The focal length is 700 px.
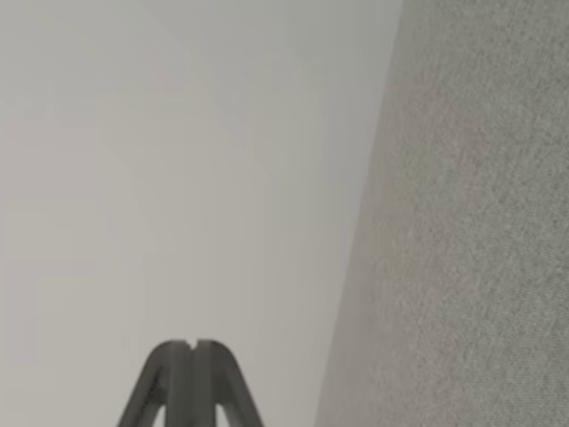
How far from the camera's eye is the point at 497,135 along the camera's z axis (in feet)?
0.816

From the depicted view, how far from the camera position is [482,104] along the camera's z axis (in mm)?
260

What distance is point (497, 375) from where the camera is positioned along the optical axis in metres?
0.243

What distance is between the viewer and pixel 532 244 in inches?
8.86

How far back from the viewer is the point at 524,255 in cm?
22.9

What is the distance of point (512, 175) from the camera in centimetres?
23.8

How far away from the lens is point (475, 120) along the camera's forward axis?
0.866ft

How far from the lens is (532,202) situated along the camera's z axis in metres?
0.226
